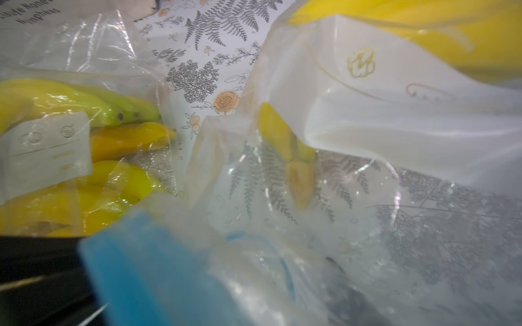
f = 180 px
So is the banana at pixel x=55, y=96 left of the fingers, or right of them? -> Left
What is the distance between the camera and the banana at pixel x=55, y=96? -> About 152 millimeters
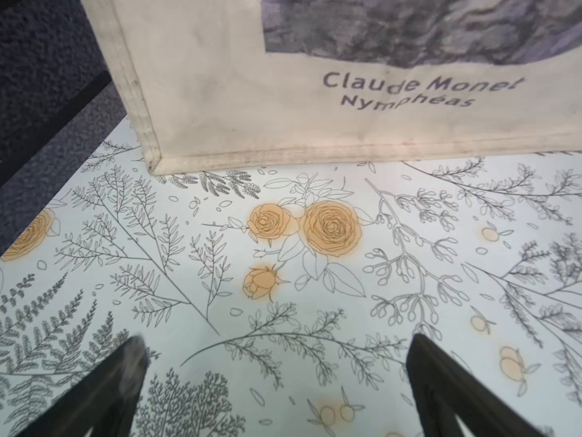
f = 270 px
What is the distance between the camera and the bag at pixel x=272, y=60? -> About 130 millimeters
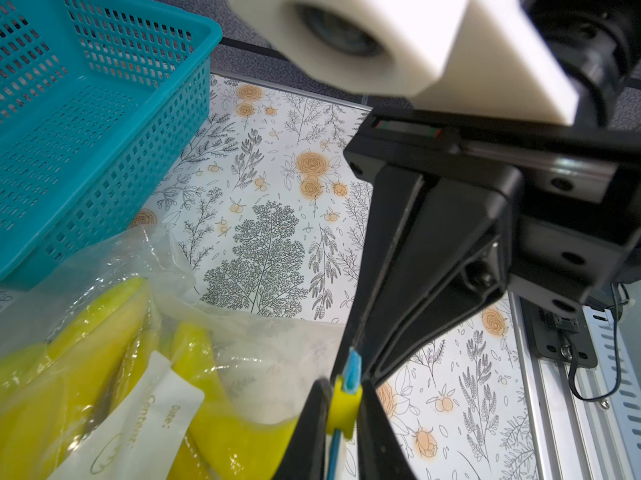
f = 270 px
What is the distance between the camera and the label at pixel x=129, y=449? -> About 148 millimeters
